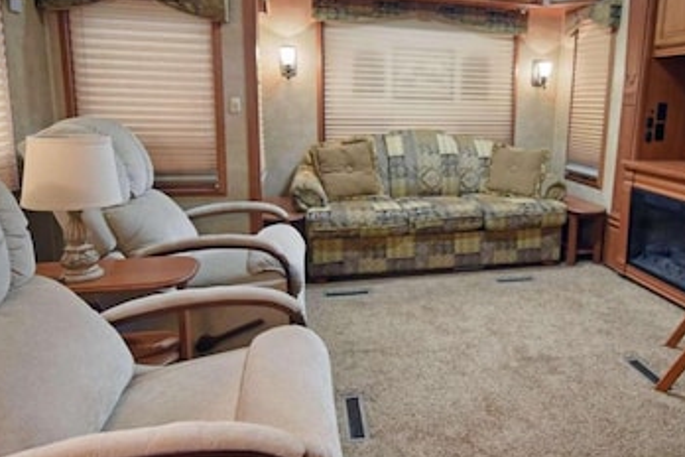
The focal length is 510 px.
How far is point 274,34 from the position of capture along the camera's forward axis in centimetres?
417

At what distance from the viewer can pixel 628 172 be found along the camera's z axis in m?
3.33

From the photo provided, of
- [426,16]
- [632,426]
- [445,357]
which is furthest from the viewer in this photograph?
[426,16]

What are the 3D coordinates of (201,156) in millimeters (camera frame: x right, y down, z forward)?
(-843, -470, 3466)

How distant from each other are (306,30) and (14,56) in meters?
2.00

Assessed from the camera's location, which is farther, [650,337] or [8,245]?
[650,337]

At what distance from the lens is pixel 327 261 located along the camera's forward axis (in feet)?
12.1

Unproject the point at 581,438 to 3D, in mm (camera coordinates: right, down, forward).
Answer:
(920, 801, 1857)

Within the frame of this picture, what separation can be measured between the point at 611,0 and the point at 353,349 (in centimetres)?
318

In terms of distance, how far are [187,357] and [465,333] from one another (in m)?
1.48

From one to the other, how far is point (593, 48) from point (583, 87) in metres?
0.34

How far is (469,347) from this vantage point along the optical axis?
8.59ft

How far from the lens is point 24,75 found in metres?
3.04

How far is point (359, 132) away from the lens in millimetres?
4489

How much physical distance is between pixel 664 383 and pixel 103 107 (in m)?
3.42

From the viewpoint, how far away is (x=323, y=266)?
370cm

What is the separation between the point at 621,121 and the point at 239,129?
2698 mm

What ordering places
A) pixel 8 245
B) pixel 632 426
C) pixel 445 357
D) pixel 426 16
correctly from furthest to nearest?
1. pixel 426 16
2. pixel 445 357
3. pixel 632 426
4. pixel 8 245

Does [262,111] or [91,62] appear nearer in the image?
[91,62]

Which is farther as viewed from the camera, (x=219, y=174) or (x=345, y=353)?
(x=219, y=174)

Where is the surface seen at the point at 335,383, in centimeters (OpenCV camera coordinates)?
(0, 69, 240)

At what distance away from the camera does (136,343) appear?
218cm

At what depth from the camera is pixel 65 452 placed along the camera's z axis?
39.9 inches
